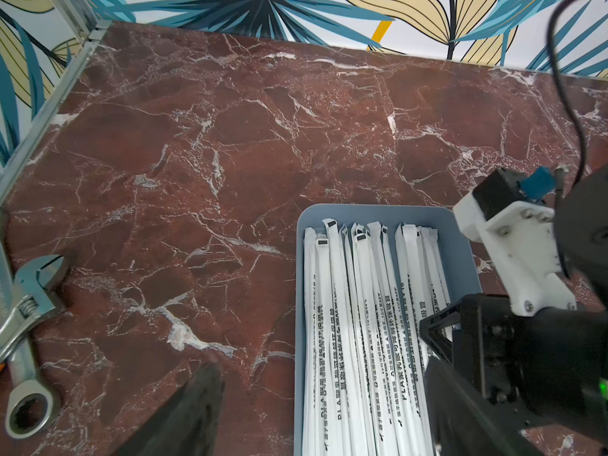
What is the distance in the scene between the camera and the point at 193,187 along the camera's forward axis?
32.6 centimetres

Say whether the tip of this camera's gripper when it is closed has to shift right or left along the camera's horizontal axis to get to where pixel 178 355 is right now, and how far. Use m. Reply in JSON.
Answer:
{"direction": "left", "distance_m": 0.125}

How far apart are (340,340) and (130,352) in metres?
0.197

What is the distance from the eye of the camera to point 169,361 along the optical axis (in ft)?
0.820

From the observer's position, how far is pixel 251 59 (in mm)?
424

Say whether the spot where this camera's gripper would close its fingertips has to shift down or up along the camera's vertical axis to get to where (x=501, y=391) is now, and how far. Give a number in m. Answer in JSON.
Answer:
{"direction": "down", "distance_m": 0.034}

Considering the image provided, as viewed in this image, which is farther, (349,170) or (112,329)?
(349,170)

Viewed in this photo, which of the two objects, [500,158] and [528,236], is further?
[500,158]

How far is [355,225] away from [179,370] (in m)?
0.220

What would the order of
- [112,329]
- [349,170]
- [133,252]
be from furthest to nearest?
[349,170], [133,252], [112,329]

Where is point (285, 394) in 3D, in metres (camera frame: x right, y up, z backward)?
(-0.016, -0.144, -0.240)

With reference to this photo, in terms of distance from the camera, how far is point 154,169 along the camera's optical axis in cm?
33.4

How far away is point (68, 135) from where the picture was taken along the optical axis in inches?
13.89

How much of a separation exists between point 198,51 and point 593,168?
0.647 m

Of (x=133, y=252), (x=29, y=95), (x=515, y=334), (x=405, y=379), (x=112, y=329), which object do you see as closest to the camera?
(x=515, y=334)

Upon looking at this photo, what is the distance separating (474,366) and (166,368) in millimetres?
253

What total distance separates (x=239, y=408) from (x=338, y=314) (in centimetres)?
11.8

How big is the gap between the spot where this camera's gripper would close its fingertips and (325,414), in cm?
16.9

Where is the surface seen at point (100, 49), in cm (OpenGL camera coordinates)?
(-31.0, 25.7, -41.9)

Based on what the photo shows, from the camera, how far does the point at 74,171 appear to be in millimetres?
331

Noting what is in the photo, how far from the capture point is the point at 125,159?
340 mm

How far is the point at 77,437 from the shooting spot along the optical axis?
22.7 cm

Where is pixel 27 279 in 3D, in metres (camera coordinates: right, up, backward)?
(-0.254, -0.045, -0.259)

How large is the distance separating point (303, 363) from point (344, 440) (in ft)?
0.222

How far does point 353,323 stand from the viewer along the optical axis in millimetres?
259

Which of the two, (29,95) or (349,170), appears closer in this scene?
(349,170)

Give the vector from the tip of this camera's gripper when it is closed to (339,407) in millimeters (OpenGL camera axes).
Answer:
(25, -102, -135)
